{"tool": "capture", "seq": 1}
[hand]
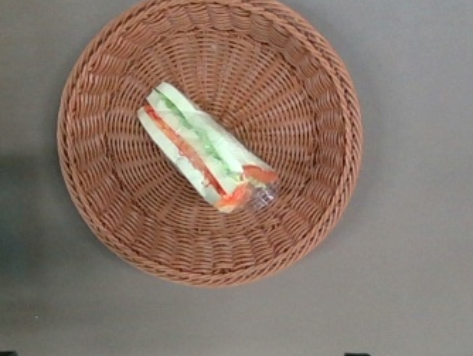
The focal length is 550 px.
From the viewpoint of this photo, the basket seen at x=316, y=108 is 55 cm away.
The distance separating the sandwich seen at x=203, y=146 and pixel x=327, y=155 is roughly 14 cm.
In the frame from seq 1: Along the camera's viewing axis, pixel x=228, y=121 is 56 cm out.
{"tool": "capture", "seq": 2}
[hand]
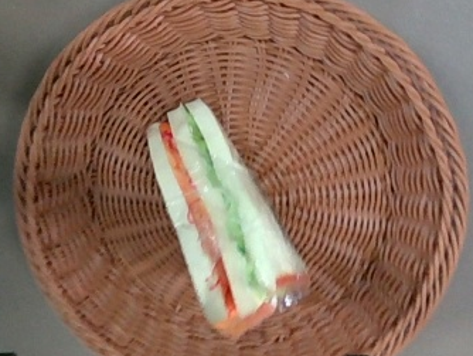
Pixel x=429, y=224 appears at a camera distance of 35 cm.
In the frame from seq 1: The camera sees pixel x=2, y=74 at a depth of 57 cm.
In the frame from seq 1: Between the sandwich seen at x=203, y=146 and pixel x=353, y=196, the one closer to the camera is the sandwich seen at x=203, y=146.
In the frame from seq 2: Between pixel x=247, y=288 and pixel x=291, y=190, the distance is 11 cm.
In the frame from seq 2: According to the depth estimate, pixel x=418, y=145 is 35 cm from the camera.
